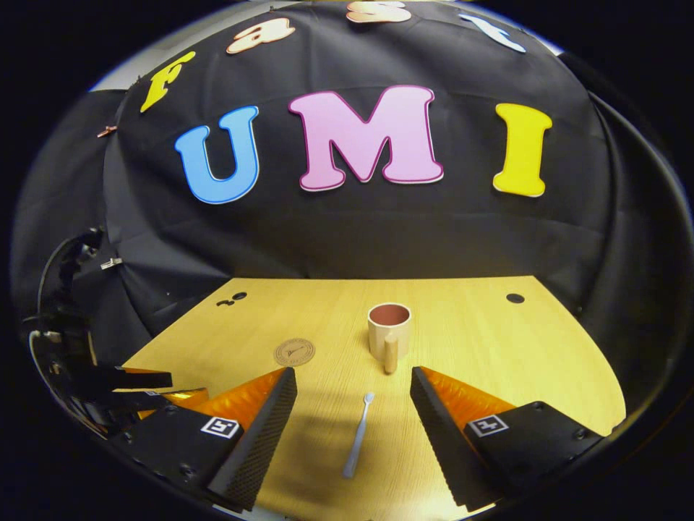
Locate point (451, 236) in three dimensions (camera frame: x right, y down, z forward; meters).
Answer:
(0.279, -0.073, 0.575)

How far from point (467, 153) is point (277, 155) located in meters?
0.47

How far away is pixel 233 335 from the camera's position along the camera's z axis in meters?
0.51

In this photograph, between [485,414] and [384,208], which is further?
[384,208]

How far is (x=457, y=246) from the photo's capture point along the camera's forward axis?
587 mm

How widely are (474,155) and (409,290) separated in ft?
1.45

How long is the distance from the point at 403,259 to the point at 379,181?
25.6 centimetres

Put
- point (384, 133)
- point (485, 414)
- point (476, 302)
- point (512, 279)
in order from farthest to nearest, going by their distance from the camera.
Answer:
point (512, 279)
point (476, 302)
point (384, 133)
point (485, 414)

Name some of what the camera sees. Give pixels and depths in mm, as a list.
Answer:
- coaster [295,352]: 436 mm
- cup [387,330]: 351 mm
- toothbrush [360,433]: 237 mm

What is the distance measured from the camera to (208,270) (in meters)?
0.80

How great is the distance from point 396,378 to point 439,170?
1.679ft

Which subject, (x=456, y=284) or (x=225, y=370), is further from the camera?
(x=456, y=284)

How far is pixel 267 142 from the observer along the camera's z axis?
496mm

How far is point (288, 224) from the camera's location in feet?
2.08

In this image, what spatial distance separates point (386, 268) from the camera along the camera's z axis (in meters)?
0.67

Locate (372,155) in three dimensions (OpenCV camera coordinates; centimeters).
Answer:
(5.9, -27.8, 49.2)

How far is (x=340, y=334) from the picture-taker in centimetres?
48.0

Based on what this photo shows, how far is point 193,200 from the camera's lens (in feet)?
2.04
